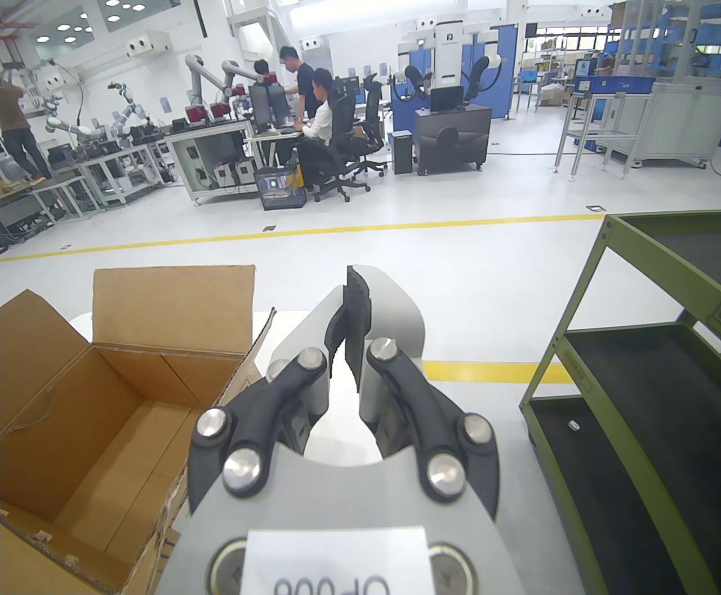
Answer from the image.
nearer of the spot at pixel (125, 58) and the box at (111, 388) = box at (111, 388)
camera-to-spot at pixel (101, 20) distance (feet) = 12.7
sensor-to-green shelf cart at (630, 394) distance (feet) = 1.8
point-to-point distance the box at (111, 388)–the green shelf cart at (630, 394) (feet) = 3.4
